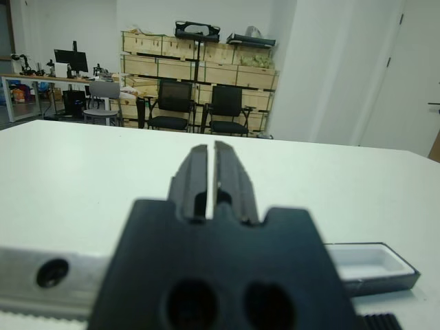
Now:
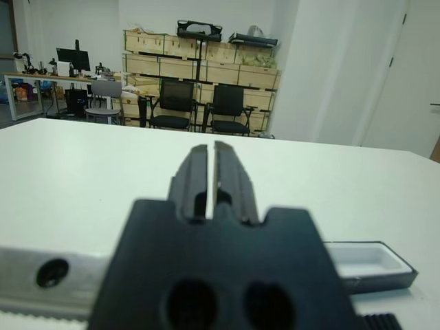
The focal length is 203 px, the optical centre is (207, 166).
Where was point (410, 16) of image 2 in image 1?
[407, 16]
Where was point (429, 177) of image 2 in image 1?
[428, 177]
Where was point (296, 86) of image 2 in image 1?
[294, 87]
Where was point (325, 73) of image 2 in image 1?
[323, 73]
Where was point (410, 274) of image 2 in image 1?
[413, 275]
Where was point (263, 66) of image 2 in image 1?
[261, 66]
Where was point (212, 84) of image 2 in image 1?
[211, 84]
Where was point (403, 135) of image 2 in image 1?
[401, 135]
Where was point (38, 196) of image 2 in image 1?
[35, 199]
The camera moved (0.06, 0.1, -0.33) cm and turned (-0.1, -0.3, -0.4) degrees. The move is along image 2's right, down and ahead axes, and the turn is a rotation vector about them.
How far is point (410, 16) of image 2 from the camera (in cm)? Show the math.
Same point in image 1: (407, 16)
Lens distortion: too large to triangulate
Depth ≈ 192.9 cm
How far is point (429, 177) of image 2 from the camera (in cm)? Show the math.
Same point in image 1: (428, 177)
Lens distortion: too large to triangulate
Depth ≈ 55.7 cm
